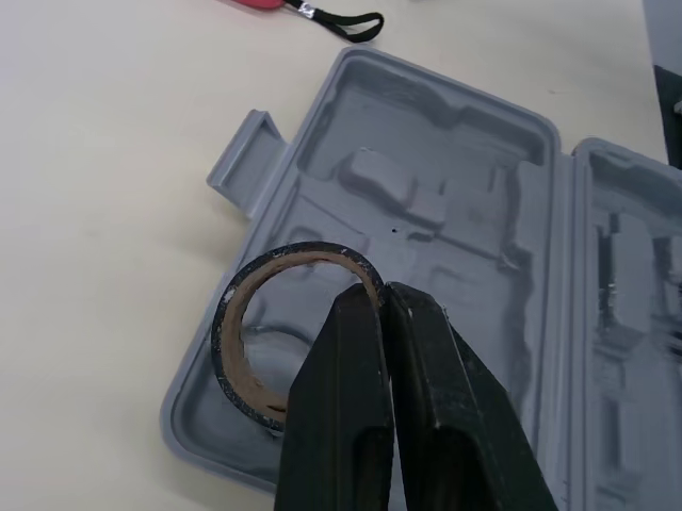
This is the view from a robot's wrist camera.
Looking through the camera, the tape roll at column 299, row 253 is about 0.093 meters away.
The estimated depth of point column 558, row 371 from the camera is 0.154 meters.
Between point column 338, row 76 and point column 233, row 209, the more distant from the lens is point column 338, row 76.
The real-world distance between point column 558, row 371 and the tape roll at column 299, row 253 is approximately 0.116 meters.
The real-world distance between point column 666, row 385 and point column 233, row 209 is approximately 0.189 meters.
